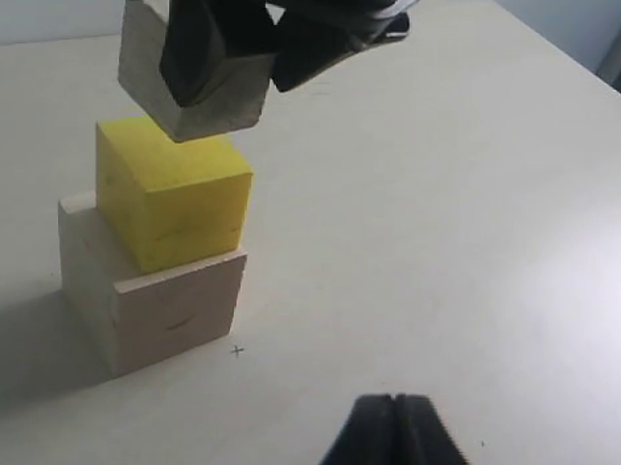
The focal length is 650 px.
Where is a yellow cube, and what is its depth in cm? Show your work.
Location: (173, 200)
Opposite edges: (97, 195), (249, 195)
Size in pixels = 249 - 97 = 152 px
True size: about 8.4 cm
Distance from the camera = focal length * true size / size in pixels = 650 * 8.4 / 152 = 35.9 cm
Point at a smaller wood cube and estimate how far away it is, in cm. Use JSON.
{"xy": [140, 319], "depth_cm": 37.0}
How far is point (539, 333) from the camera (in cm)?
53.8
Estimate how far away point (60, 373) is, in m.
0.39
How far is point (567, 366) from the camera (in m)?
0.52
